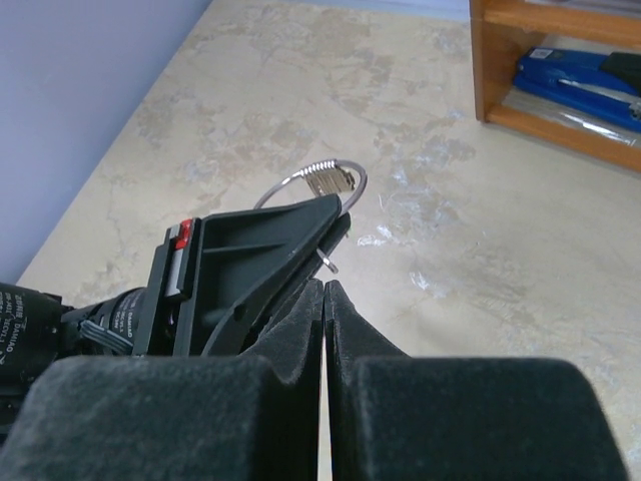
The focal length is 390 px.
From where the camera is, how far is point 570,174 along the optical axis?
0.405 meters

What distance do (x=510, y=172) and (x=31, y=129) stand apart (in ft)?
2.390

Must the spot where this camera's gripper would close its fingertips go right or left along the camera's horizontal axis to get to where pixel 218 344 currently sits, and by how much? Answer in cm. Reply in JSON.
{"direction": "left", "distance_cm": 5.1}

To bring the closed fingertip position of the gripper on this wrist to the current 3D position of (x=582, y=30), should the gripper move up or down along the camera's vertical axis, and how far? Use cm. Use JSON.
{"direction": "up", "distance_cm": 17.3}

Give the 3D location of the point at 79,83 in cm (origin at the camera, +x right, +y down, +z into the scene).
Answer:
(-42.7, -28.0, 67.0)

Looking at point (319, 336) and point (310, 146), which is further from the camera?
point (310, 146)

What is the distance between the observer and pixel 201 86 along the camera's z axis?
2.223ft

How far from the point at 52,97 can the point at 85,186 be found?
0.152 metres

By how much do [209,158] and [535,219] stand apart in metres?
0.459

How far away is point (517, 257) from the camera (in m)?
0.397

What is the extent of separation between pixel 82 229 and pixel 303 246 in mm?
605

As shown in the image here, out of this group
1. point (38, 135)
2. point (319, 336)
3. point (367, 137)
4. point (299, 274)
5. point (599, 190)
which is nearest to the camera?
point (319, 336)

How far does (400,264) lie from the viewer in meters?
0.439

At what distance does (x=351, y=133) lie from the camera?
52.6cm

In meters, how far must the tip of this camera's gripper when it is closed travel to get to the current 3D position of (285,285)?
0.069

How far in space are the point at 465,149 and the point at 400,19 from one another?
248 millimetres

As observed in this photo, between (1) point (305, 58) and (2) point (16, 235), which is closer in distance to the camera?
(1) point (305, 58)

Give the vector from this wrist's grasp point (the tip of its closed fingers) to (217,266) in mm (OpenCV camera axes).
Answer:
(-60, -4, 71)

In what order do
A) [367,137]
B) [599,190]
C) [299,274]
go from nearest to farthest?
[299,274] → [599,190] → [367,137]

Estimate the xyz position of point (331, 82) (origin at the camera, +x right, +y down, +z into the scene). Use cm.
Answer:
(0.6, -23.8, 57.1)

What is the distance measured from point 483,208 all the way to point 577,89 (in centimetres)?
15.7

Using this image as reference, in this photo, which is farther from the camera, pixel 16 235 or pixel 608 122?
pixel 16 235

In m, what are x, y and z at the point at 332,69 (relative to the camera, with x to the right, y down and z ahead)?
(0.007, -0.260, 0.580)

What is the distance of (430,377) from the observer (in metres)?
0.033

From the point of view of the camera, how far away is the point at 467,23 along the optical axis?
522 mm

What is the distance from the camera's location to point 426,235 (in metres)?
0.440

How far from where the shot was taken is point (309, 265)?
0.721 feet
